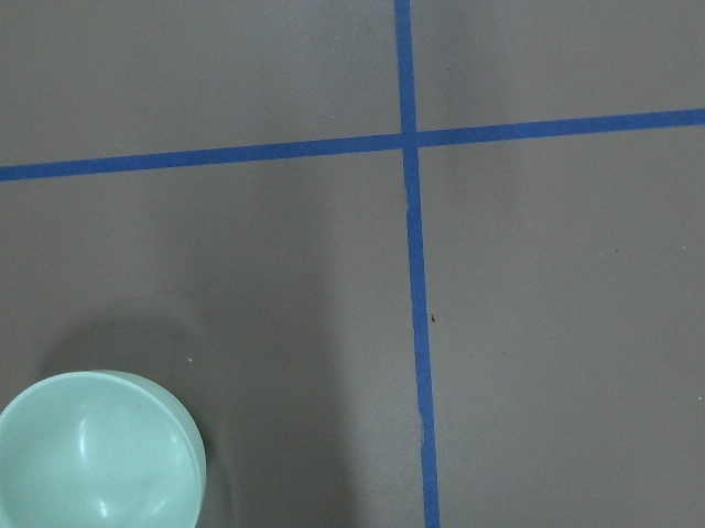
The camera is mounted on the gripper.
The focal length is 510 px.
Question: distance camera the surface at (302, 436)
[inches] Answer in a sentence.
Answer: Looking through the camera, the surface at (302, 436) is about 13.7 inches away.

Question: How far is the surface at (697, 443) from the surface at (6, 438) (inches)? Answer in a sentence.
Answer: Between the surface at (697, 443) and the surface at (6, 438), the distance is 17.3 inches.

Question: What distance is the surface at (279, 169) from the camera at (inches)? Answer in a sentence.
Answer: The camera is separated from the surface at (279, 169) by 13.4 inches.

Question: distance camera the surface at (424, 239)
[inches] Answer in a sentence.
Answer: Seen from the camera, the surface at (424, 239) lies at a depth of 13.3 inches.

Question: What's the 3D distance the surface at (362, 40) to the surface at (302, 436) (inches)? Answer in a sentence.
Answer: The distance from the surface at (362, 40) to the surface at (302, 436) is 10.6 inches.

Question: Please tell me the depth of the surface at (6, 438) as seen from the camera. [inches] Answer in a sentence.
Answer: The distance from the camera to the surface at (6, 438) is 12.1 inches.

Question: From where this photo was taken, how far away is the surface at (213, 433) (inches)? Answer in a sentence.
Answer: The distance between the lens and the surface at (213, 433) is 13.9 inches.

